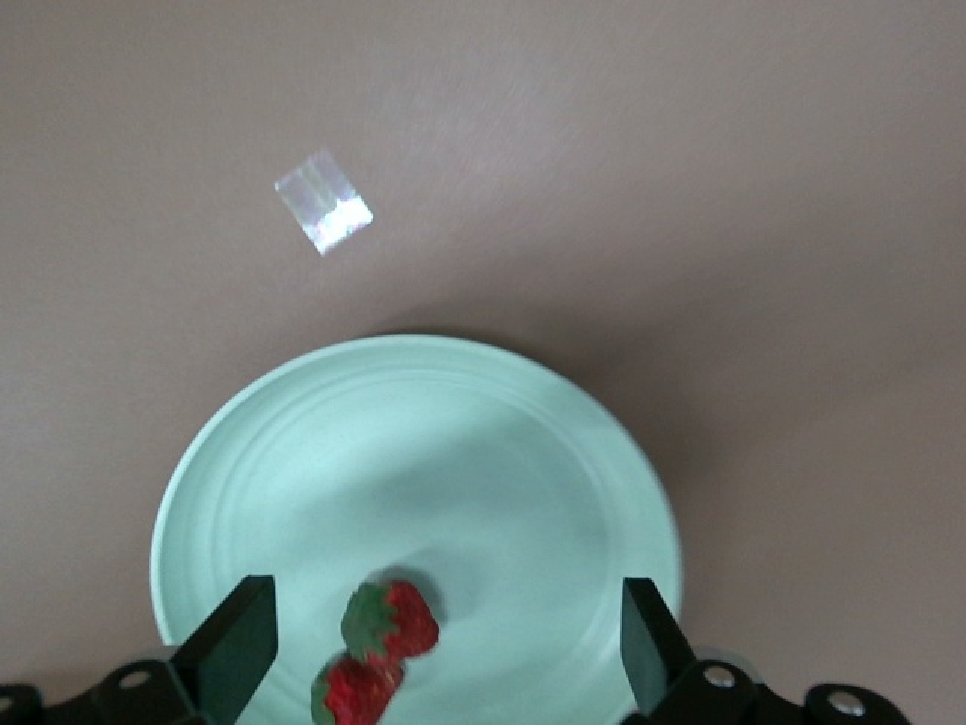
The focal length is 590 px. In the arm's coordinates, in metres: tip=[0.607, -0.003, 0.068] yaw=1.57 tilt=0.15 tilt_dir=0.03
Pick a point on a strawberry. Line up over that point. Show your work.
Strawberry: at (390, 626)
Going straight down, the gripper lands at: (460, 482)
Offset right in the picture ≈ -0.028 m
Offset up in the picture ≈ -0.049 m
Picture right, in the arm's axes = (cos(yaw), sin(yaw)) = (cos(1.57), sin(1.57)) = (0.001, 1.000)
Picture up, in the arm's axes = (-sin(yaw), cos(yaw)) = (-1.000, 0.001)
Move = offset right * picture right + offset up * picture up = -0.028 * (0.001, 1.000) + (-0.049) * (-1.000, 0.001) = (0.049, -0.028) m
Target = tip + move = (0.607, -0.003) + (0.049, -0.028) = (0.656, -0.031) m
Distance to move = sqrt(0.049^2 + (-0.028)^2) = 0.056 m
Lined up before the move (within 0.02 m)? 0.056 >= 0.02, so no
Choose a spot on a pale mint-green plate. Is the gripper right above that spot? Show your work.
Pale mint-green plate: at (441, 459)
Going straight down, the gripper lands at: (460, 482)
Offset right in the picture ≈ -0.007 m
Offset up in the picture ≈ 0.010 m
Picture right, in the arm's axes = (cos(yaw), sin(yaw)) = (cos(1.57), sin(1.57)) = (0.001, 1.000)
Picture up, in the arm's axes = (-sin(yaw), cos(yaw)) = (-1.000, 0.001)
Move = offset right * picture right + offset up * picture up = -0.007 * (0.001, 1.000) + 0.010 * (-1.000, 0.001) = (-0.010, -0.007) m
Target = tip + move = (0.607, -0.003) + (-0.010, -0.007) = (0.597, -0.010) m
Distance to move = sqrt((-0.010)^2 + (-0.007)^2) = 0.012 m
Lined up (within 0.02 m)? 0.012 < 0.02, so yes
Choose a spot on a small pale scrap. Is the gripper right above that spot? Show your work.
Small pale scrap: at (317, 192)
Going straight down, the gripper lands at: (460, 482)
Offset right in the picture ≈ -0.049 m
Offset up in the picture ≈ 0.113 m
Picture right, in the arm's axes = (cos(yaw), sin(yaw)) = (cos(1.57), sin(1.57)) = (0.001, 1.000)
Picture up, in the arm's axes = (-sin(yaw), cos(yaw)) = (-1.000, 0.001)
Move = offset right * picture right + offset up * picture up = -0.049 * (0.001, 1.000) + 0.113 * (-1.000, 0.001) = (-0.113, -0.049) m
Target = tip + move = (0.607, -0.003) + (-0.113, -0.049) = (0.494, -0.052) m
Distance to move = sqrt((-0.113)^2 + (-0.049)^2) = 0.123 m
Lined up (within 0.02 m)? 0.123 >= 0.02, so no
